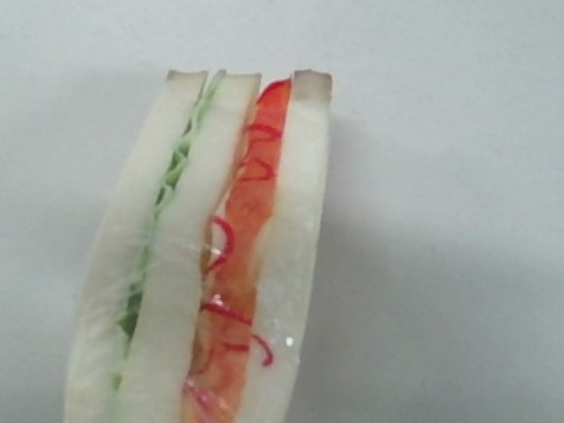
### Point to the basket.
No basket in view, so I can't say.

### Please report the distance between the lens and the sandwich @ (201, 312). Use a full sentence.
Looking through the camera, the sandwich @ (201, 312) is about 133 mm away.

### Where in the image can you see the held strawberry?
I don't see any held strawberry in this image.

